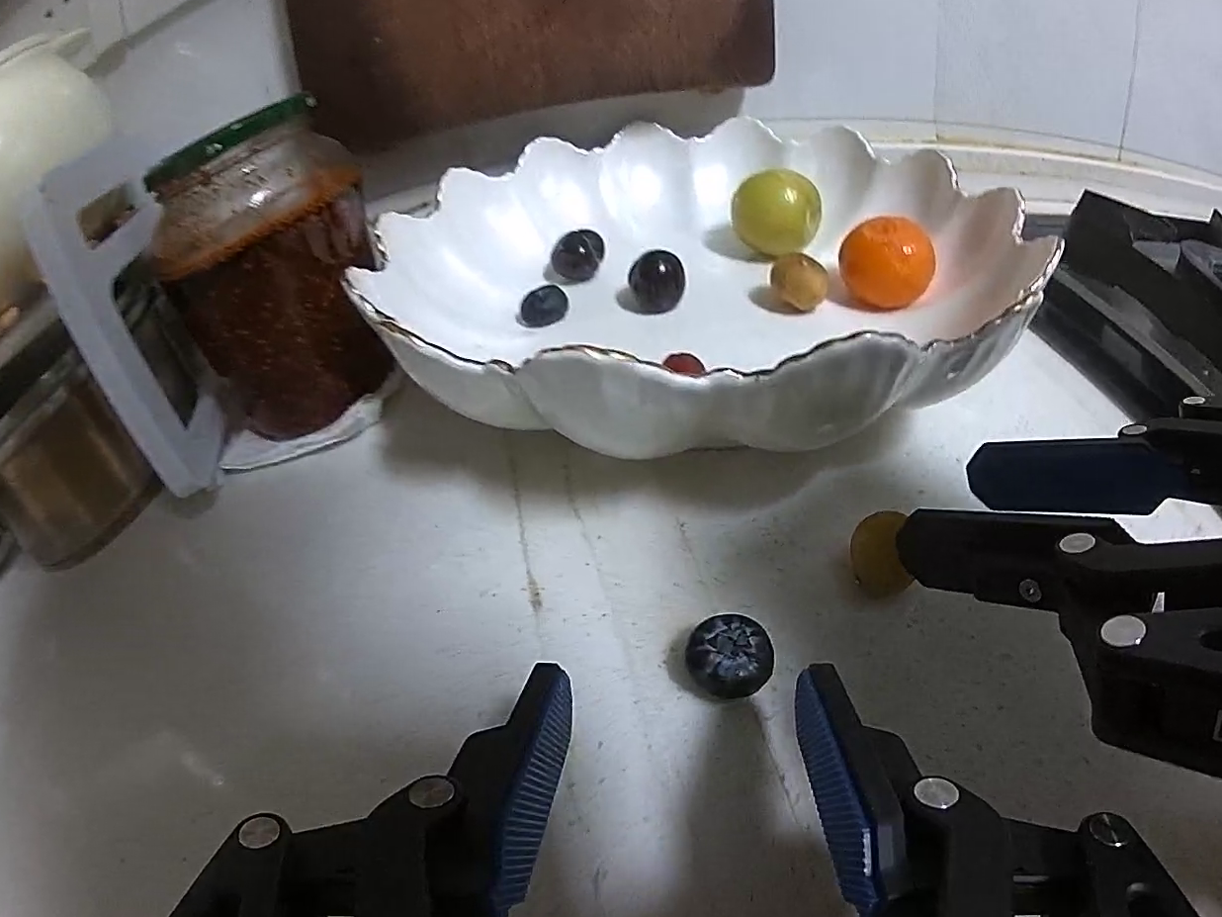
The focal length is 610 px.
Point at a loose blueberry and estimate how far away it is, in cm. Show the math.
Pixel: (731, 654)
Endpoints: (684, 656), (774, 656)
Apparent size = 774 - 684 = 90 px
Physical size ≈ 2.2 cm
Depth = focal length × physical size / apparent size = 610 × 2.2 / 90 = 14.9 cm
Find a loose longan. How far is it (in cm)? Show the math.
Pixel: (879, 555)
Endpoints: (876, 512), (883, 598)
Apparent size = √((883 - 876)² + (598 - 512)²) = 86 px
Physical size ≈ 2.4 cm
Depth = focal length × physical size / apparent size = 610 × 2.4 / 86 = 17.0 cm
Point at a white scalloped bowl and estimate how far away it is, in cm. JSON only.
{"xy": [889, 387], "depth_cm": 14.5}
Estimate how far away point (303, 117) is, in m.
0.168
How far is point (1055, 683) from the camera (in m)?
0.143
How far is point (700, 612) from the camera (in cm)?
16.9
